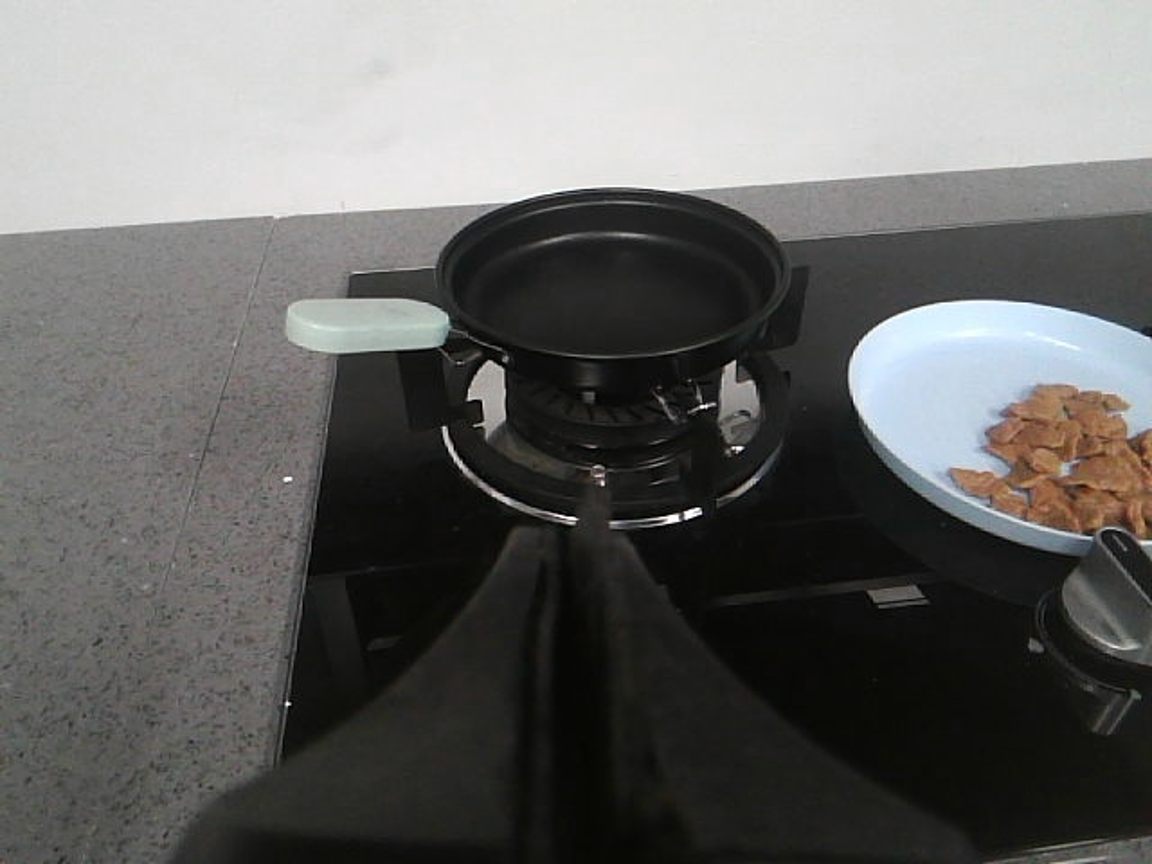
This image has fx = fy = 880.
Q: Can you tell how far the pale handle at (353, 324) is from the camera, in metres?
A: 0.320 metres
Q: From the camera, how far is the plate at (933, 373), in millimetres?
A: 477 millimetres
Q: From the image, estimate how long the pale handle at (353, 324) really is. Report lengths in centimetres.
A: 6.1 centimetres
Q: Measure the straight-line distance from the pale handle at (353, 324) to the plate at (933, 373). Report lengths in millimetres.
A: 315 millimetres
